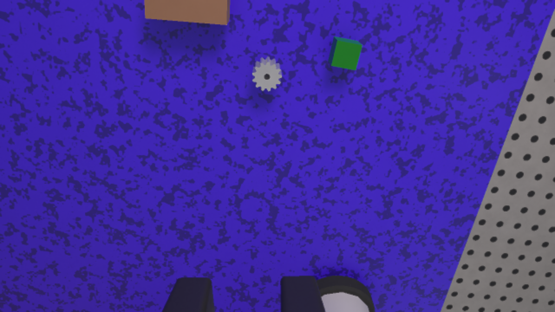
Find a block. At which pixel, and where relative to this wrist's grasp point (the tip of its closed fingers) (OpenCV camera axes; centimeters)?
(189, 10), offset (-6.3, -15.9, 22.4)

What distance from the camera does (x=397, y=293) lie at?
19.97 inches

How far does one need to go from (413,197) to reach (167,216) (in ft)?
0.861

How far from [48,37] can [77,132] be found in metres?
0.090

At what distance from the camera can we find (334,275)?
1.621 ft

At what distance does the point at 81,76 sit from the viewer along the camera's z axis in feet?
1.289

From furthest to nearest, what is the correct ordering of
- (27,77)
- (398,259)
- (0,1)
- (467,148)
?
(398,259), (467,148), (27,77), (0,1)

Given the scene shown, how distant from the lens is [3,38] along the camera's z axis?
1.238ft

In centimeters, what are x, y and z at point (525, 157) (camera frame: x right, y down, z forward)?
(73.3, 0.4, 125.8)

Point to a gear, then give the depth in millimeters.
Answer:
(266,68), 370 millimeters

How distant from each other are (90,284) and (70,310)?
0.162 ft

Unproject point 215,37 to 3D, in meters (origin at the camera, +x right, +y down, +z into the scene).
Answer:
(-0.055, -0.106, 0.381)

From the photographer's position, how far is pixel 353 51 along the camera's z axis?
0.367 metres

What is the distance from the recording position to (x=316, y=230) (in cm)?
46.8

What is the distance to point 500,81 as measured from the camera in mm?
403

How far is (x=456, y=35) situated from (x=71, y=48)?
1.136 ft

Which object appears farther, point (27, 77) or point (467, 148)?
point (467, 148)

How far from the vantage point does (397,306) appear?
516mm

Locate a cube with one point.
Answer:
[344, 53]

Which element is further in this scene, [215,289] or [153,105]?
[215,289]
